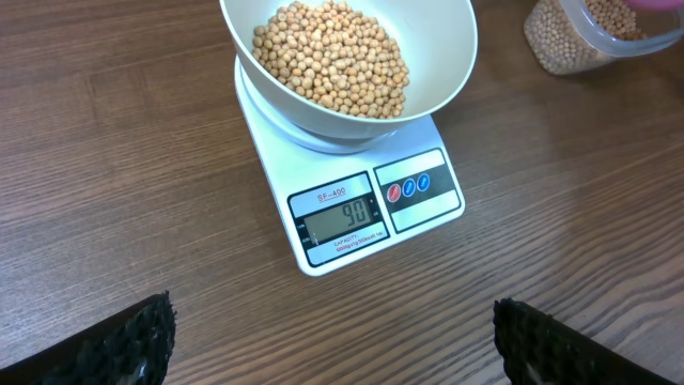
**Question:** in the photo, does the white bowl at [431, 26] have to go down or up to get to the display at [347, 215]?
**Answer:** down

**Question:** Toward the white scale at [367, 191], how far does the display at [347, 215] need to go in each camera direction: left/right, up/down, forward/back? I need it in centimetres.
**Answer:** 1.5 to the right, 1.8 up, 0.8 forward

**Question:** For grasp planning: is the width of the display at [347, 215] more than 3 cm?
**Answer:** no

